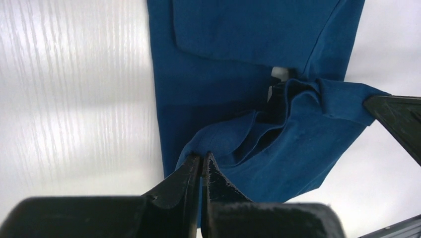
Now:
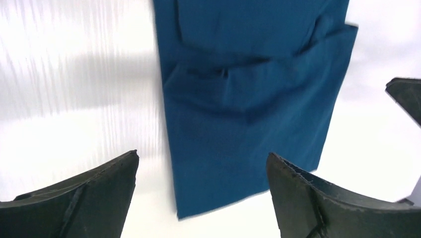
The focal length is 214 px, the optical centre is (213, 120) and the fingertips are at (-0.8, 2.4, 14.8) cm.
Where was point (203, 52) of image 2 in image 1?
[200, 59]
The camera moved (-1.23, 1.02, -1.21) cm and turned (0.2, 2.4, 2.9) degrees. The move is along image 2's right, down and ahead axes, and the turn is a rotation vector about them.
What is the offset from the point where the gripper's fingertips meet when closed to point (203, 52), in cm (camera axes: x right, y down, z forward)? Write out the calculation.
In image 1: (200, 59)
Lens distortion: small
Without the rotation = (200, 59) rotated by (-0.2, -2.4, -2.9) degrees = (188, 61)
Disparity in x = 188 - 203 = -15 px
Pixels from centre = 188 - 213 = -25 px
Depth = (focal length * move right - pixels from centre * move ahead) / disparity = (214 * (-1.23) - (-25) * (-1.21)) / (-15) = (-263.22 - 30.25) / (-15) = -293.47 / (-15) = 19.6 cm
Right of the camera = (x - centre x) * depth / focal length = (203 - 213) * 19.6 / 214 = -0.9 cm
Down from the camera = (y - centre y) * depth / focal length = (52 - 120) * 19.6 / 214 = -6.2 cm
From the fingertips = (right, down, depth) - fingertips = (-0.9, -6.2, 19.6) - (-0.8, 2.4, 14.8) = (-0.1, -8.6, 4.8) cm
If I closed now, would that point be between the fingertips? no
